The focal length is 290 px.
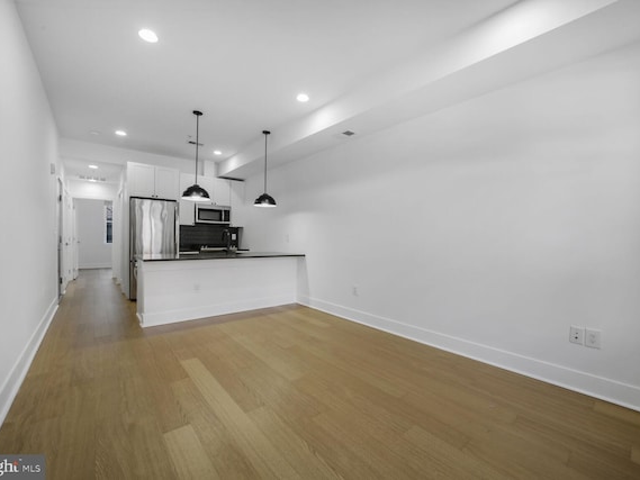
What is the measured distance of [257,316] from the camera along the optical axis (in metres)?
4.20

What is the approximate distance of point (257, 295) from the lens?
4.66 metres

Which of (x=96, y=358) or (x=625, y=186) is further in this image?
(x=96, y=358)

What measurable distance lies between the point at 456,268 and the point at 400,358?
3.50 feet

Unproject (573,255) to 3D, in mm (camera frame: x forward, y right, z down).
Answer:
(2235, 1989, 124)

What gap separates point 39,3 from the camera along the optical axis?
218 centimetres

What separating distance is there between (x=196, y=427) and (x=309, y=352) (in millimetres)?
1331

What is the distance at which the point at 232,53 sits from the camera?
2709 mm

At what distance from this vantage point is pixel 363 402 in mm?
2033

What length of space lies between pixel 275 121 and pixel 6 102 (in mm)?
2805

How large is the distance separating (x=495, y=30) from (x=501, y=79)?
466 millimetres

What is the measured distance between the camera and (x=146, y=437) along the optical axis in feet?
5.43

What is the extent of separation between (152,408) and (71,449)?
43 cm

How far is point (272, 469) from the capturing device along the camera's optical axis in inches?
56.7

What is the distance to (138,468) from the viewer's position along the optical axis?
1.44m

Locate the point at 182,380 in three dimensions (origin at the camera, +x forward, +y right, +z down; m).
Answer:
(2.32, -1.07, 1.10)

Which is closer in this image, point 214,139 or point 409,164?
point 409,164

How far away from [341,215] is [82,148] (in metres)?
4.96

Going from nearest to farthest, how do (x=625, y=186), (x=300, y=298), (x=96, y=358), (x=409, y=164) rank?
(x=625, y=186), (x=96, y=358), (x=409, y=164), (x=300, y=298)

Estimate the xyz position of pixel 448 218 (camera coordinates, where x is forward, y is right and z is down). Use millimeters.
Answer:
(3022, 1350, -223)

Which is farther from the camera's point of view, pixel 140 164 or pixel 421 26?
pixel 140 164

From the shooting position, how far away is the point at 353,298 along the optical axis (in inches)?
161

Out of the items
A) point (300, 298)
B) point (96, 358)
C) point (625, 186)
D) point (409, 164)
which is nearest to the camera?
point (625, 186)
